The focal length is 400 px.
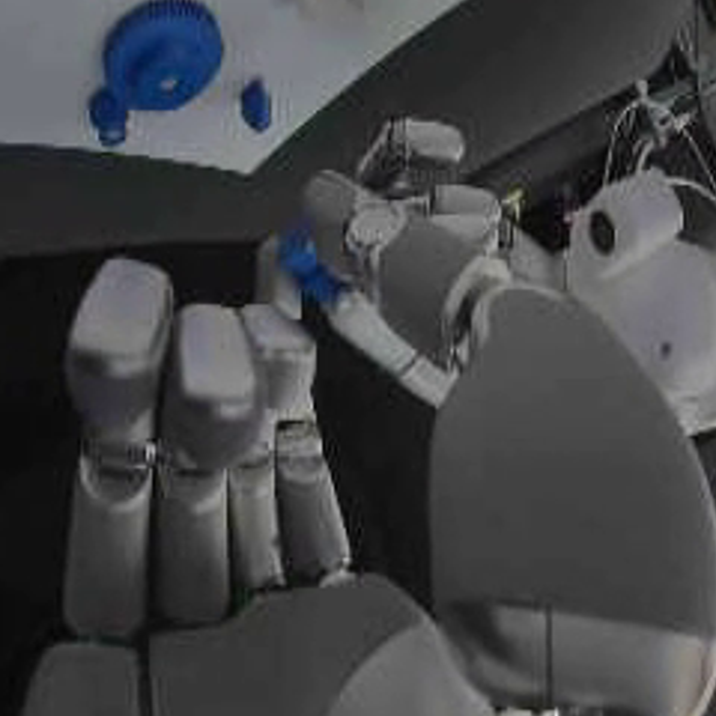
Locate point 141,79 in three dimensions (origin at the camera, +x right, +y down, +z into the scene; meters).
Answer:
(-0.102, -0.105, 0.156)

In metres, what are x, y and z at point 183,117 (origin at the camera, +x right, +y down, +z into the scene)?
(-0.113, -0.125, 0.228)

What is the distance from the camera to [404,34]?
0.25 meters

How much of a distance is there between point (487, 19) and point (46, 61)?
29.6cm

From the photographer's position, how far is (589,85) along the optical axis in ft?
1.50

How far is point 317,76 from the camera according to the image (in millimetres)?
255

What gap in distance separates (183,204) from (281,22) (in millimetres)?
197

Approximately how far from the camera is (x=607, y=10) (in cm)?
28.4

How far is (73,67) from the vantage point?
0.477 ft

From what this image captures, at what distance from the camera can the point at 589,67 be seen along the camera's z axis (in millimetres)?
401

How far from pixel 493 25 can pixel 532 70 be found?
0.13 metres

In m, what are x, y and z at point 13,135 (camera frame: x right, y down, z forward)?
(-0.186, -0.095, 0.156)

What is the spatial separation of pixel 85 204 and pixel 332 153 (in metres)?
0.24

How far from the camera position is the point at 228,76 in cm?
21.4

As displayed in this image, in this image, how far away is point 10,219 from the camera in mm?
215

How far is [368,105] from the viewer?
1.092 ft

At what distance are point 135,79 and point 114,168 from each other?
4.17 inches
